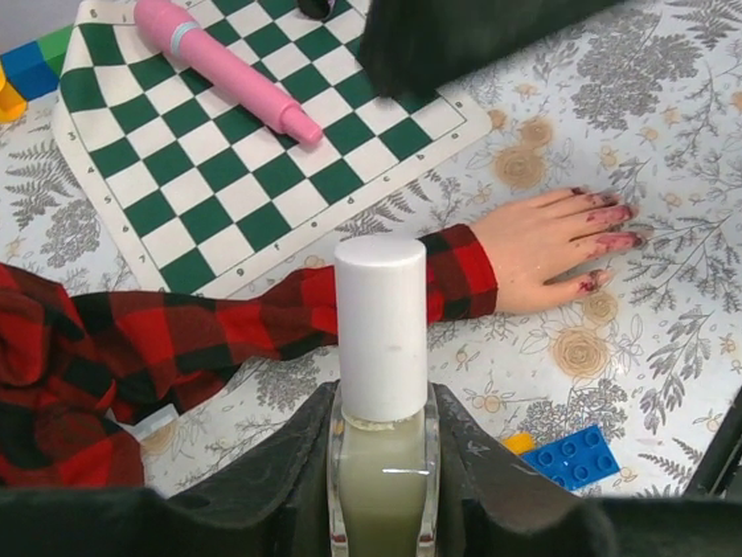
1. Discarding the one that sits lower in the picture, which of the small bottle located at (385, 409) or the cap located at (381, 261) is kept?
the cap
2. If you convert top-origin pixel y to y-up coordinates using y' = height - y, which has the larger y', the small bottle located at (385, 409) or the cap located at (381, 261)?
the cap
